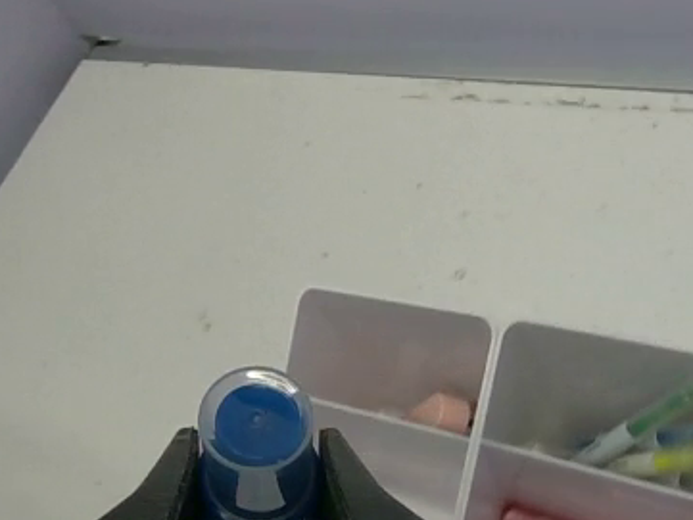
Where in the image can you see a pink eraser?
(432, 413)

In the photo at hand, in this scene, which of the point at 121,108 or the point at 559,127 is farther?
the point at 121,108

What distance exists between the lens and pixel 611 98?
53.7 cm

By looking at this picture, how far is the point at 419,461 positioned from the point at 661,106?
0.304 metres

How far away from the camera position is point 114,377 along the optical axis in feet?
1.767

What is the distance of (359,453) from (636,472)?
131mm

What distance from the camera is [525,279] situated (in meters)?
0.480

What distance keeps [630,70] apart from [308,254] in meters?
0.252

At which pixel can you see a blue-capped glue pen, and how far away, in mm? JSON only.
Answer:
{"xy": [258, 442], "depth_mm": 122}

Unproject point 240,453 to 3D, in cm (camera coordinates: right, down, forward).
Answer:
(-1.7, 3.2, 12.1)

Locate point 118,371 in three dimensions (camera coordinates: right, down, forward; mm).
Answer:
(-169, 82, 541)

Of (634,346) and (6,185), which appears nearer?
(634,346)

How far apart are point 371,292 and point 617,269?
15.1cm

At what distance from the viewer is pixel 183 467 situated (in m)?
0.117

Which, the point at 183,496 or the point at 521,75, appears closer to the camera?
the point at 183,496

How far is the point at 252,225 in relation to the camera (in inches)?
22.72

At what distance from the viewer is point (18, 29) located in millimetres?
761

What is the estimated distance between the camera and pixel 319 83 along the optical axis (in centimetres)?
64.0

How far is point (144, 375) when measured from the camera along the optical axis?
53.1 cm
